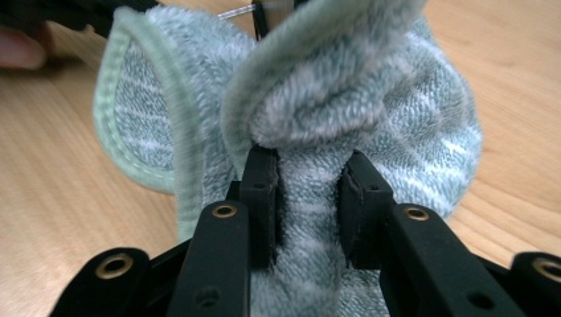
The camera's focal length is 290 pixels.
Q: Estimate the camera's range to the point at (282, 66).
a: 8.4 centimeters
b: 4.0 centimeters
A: a
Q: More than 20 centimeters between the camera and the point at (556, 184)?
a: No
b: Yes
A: a
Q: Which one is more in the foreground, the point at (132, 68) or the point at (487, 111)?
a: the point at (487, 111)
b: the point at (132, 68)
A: b
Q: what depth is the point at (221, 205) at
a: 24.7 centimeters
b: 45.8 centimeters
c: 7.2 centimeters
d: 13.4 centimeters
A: c
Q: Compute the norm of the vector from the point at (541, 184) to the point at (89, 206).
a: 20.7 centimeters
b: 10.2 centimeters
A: a
